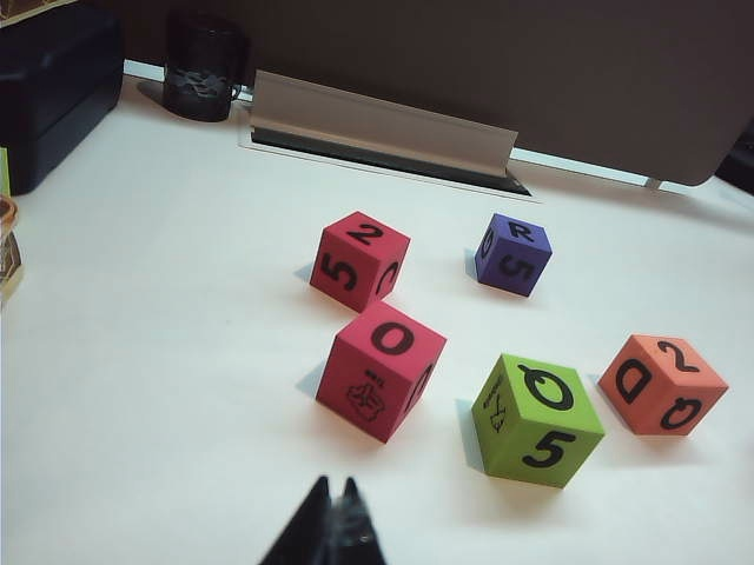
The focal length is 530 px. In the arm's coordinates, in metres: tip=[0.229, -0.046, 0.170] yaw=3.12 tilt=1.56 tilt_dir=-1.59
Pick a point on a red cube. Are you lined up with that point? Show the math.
Red cube: pixel (362, 252)
Spot straight below the gripper: below the picture
Gap right in the picture ≈ 0.010 m
Gap up in the picture ≈ 0.275 m
Picture right, in the arm's axes = (cos(yaw), sin(yaw)) = (cos(3.12), sin(3.12)) = (-1.000, 0.022)
Picture up, in the arm's axes = (-sin(yaw), cos(yaw)) = (-0.022, -1.000)
Move = gap right × picture right + gap up × picture up = 0.010 × (-1.000, 0.022) + 0.275 × (-0.022, -1.000) = (-0.016, -0.275) m
Goal = tip + move = (0.229, -0.046) + (-0.016, -0.275) = (0.213, -0.321) m
Length of the move = √((-0.016)² + (-0.275)²) = 0.275 m
Lined up (within 0.02 m)? 0.275 ≥ 0.02, so no
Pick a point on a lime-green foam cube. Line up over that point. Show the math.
Lime-green foam cube: pixel (537, 424)
Spot straight below the gripper: below the picture
Gap right in the picture ≈ 0.115 m
Gap up in the picture ≈ 0.148 m
Picture right, in the arm's axes = (cos(yaw), sin(yaw)) = (cos(3.12), sin(3.12)) = (-1.000, 0.022)
Picture up, in the arm's axes = (-sin(yaw), cos(yaw)) = (-0.022, -1.000)
Move = gap right × picture right + gap up × picture up = 0.115 × (-1.000, 0.022) + 0.148 × (-0.022, -1.000) = (-0.118, -0.145) m
Goal = tip + move = (0.229, -0.046) + (-0.118, -0.145) = (0.111, -0.191) m
Length of the move = √((-0.118)² + (-0.145)²) = 0.187 m
Lined up before the move (within 0.02 m)? 0.187 ≥ 0.02, so no
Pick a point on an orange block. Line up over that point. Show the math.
Orange block: pixel (661, 385)
Spot straight below the gripper: below the picture
Gap right in the picture ≈ 0.223 m
Gap up in the picture ≈ 0.219 m
Picture right, in the arm's axes = (cos(yaw), sin(yaw)) = (cos(3.12), sin(3.12)) = (-1.000, 0.022)
Picture up, in the arm's axes = (-sin(yaw), cos(yaw)) = (-0.022, -1.000)
Move = gap right × picture right + gap up × picture up = 0.223 × (-1.000, 0.022) + 0.219 × (-0.022, -1.000) = (-0.228, -0.214) m
Goal = tip + move = (0.229, -0.046) + (-0.228, -0.214) = (0.001, -0.260) m
Length of the move = √((-0.228)² + (-0.214)²) = 0.313 m
Lined up before the move (within 0.02 m)? 0.313 ≥ 0.02, so no
